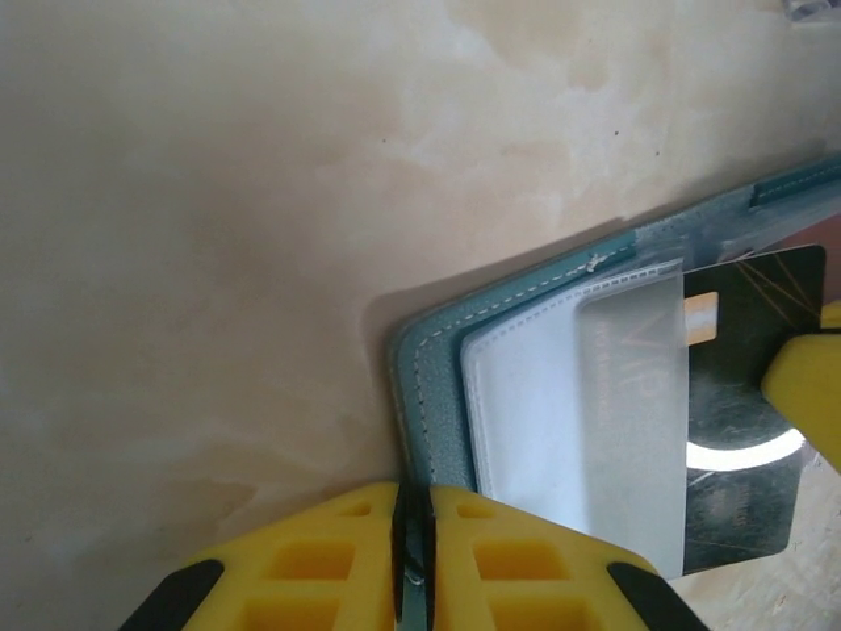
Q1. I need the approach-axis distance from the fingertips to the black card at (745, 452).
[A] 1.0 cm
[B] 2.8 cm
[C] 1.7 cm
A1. [B]

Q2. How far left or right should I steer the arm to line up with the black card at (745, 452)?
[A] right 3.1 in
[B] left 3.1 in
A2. [A]

